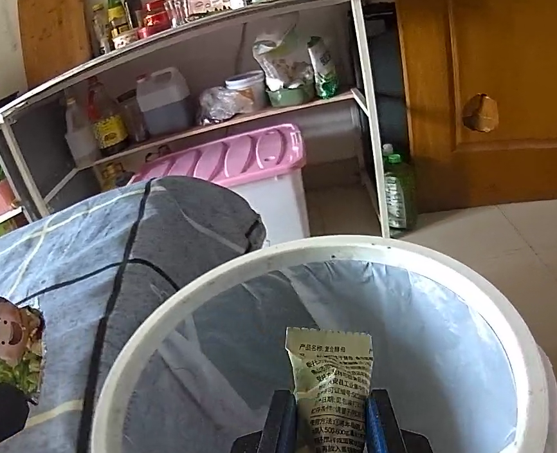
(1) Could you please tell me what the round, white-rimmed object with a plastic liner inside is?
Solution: A trash bin
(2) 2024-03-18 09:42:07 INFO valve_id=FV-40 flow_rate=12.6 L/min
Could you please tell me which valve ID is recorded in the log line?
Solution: The valve ID recorded in the log line is FV-40.
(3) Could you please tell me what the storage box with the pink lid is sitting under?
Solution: It is sitting under the shelf that holds bottles and containers.
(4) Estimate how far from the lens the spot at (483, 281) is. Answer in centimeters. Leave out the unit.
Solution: 20.6
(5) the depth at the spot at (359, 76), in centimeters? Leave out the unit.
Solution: 110.4
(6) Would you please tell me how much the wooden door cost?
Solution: I can't tell its price from the photo.
